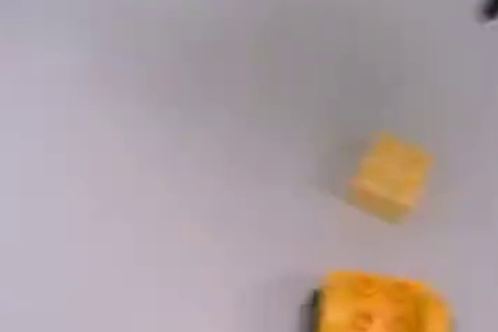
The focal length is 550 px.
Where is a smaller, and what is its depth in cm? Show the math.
Location: (390, 180)
Edge pixels: (374, 213), (409, 142)
Size in pixels = sqrt((409 - 374)^2 + (213 - 142)^2) = 79 px
Actual size: about 4.2 cm
Distance = focal length * actual size / size in pixels = 550 * 4.2 / 79 = 29.2 cm
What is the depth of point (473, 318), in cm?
26.9
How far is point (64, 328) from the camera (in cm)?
23.7
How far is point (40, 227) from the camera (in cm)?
25.8
